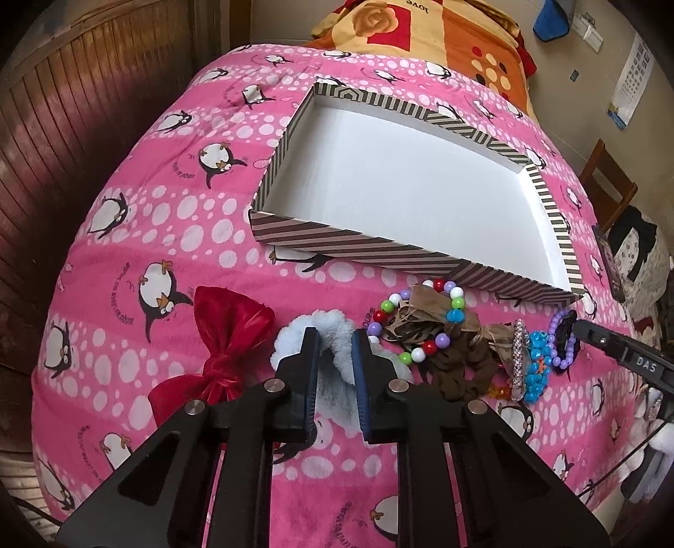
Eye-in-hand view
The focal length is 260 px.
**I'm trying to tell which is farther from the camera, the spot at (x=423, y=263) or the spot at (x=514, y=268). Tell me briefly.**
That would be the spot at (x=514, y=268).

**Depth estimate for the spot at (x=305, y=272), please. Tell me briefly.**
Maybe 7.2 inches.

**I'd like the distance from the camera to the spot at (x=364, y=92). Tell me briefly.**
About 10.3 inches.

**Give the depth of the spot at (x=128, y=380) relative to the camera. Tell me briefly.**
Maybe 4.9 inches.

**Tell me whether the spot at (x=165, y=118) is closer to the camera than the spot at (x=262, y=274). Answer yes or no.**
no

**What's the spatial distance between the spot at (x=423, y=263) and the spot at (x=128, y=380)? Tell me briefly.**
It's about 8.8 inches.

